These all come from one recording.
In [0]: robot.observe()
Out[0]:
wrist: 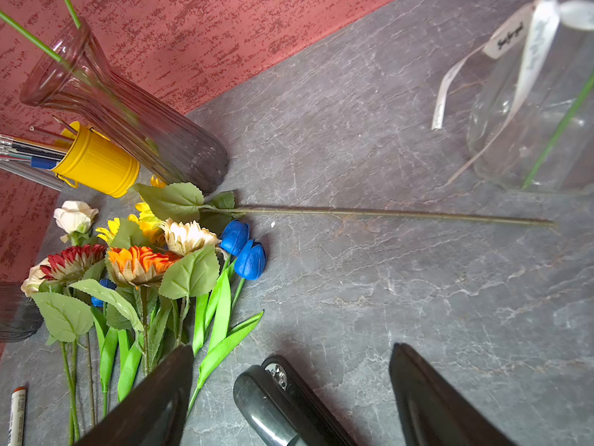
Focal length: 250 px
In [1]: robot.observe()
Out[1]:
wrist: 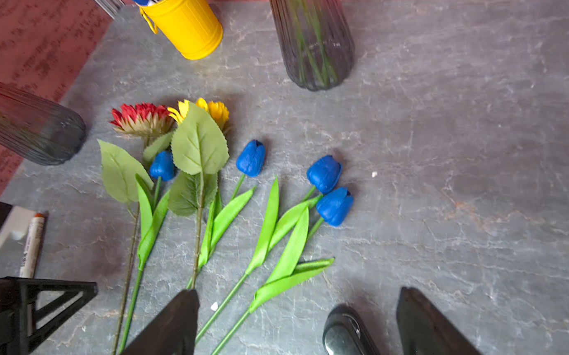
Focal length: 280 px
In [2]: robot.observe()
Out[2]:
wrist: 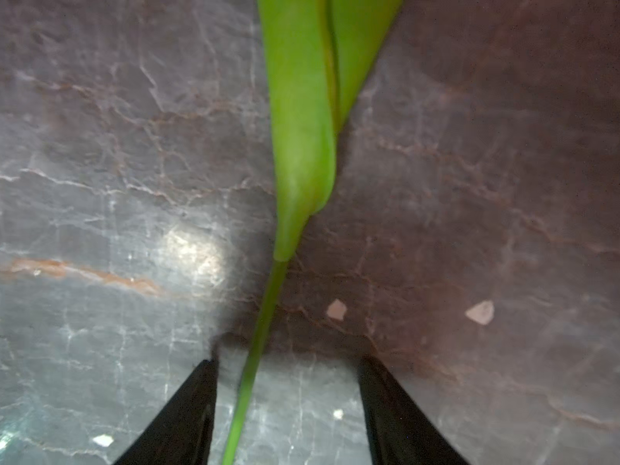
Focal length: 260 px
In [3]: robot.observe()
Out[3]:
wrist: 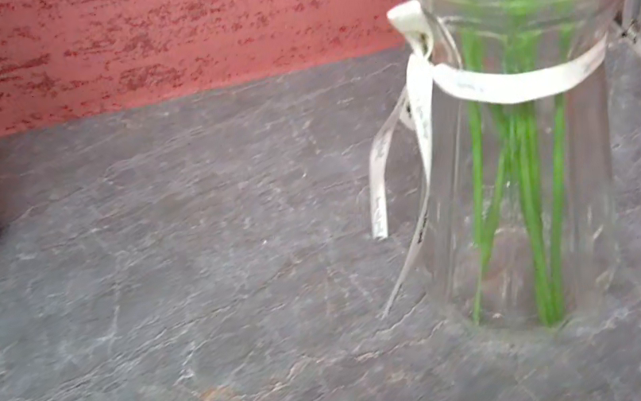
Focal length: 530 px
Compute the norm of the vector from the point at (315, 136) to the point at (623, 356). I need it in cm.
approximately 27 centimeters
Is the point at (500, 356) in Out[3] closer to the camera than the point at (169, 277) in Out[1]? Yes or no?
yes
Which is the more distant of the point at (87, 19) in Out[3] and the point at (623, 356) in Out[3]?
the point at (87, 19) in Out[3]
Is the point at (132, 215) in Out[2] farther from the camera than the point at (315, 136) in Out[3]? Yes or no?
no
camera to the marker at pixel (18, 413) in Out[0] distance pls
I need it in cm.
approximately 40 centimeters
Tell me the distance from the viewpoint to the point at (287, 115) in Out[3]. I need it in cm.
approximately 47 centimeters
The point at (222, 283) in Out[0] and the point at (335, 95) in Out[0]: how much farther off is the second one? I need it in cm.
approximately 5 centimeters
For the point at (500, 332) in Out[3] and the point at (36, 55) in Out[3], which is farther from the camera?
the point at (36, 55) in Out[3]
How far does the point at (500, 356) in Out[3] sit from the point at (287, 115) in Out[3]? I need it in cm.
approximately 27 centimeters
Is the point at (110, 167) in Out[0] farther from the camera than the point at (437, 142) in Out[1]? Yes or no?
yes
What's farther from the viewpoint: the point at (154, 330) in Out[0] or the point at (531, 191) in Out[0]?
the point at (154, 330) in Out[0]
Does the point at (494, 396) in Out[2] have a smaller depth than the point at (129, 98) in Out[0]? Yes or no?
yes
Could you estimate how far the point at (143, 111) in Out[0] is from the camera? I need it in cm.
approximately 28 centimeters
